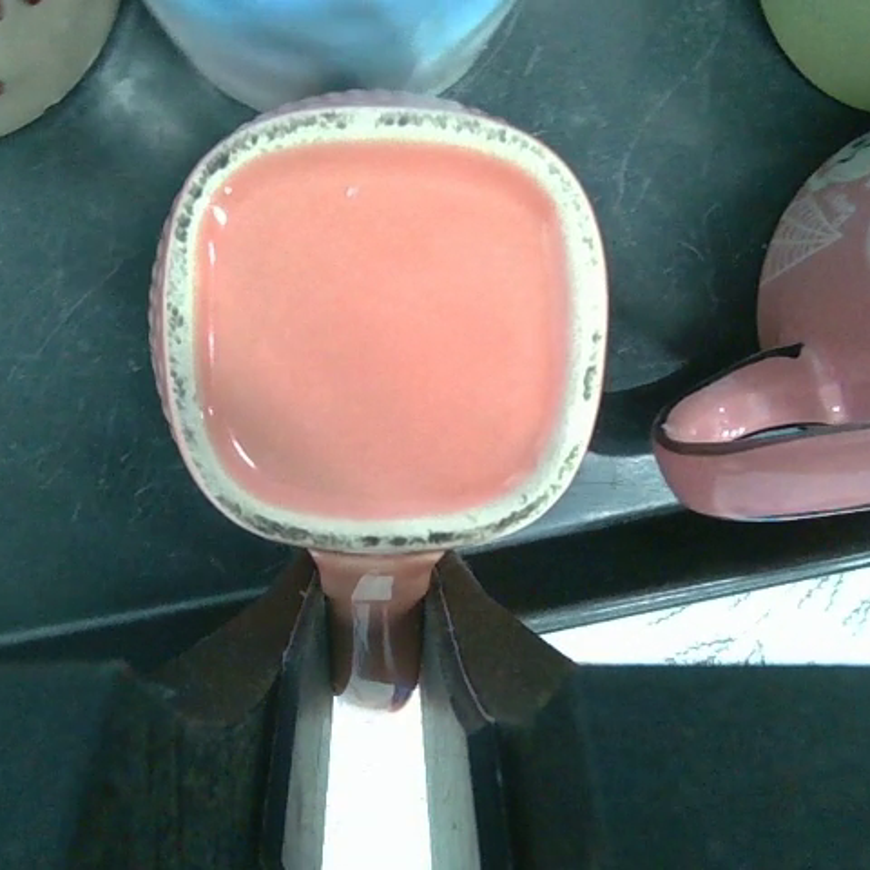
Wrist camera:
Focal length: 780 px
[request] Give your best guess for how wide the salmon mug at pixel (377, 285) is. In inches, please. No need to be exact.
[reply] 2
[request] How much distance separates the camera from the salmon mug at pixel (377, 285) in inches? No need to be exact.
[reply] 3
